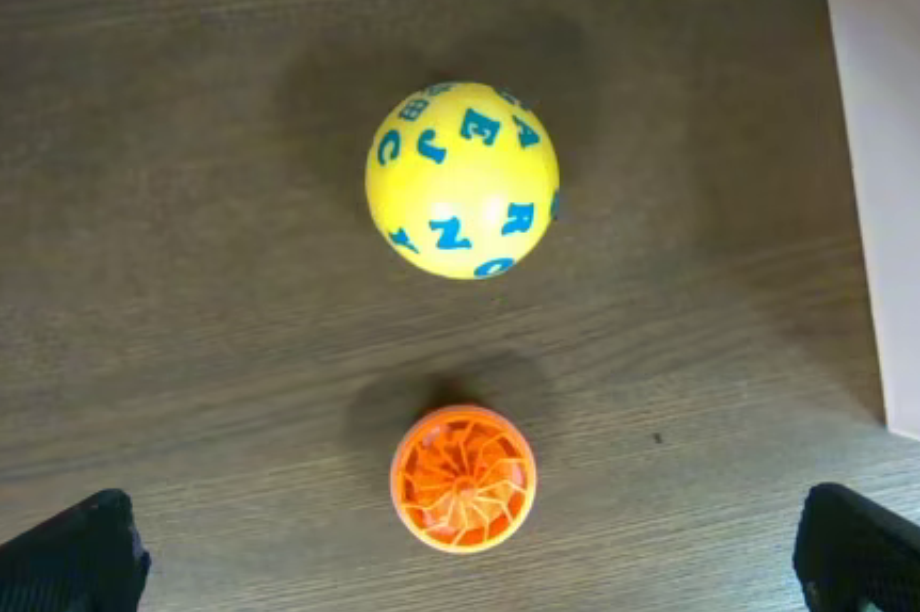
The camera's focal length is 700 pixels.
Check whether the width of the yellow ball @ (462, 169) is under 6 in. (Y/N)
Y.
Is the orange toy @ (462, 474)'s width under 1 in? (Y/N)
N.
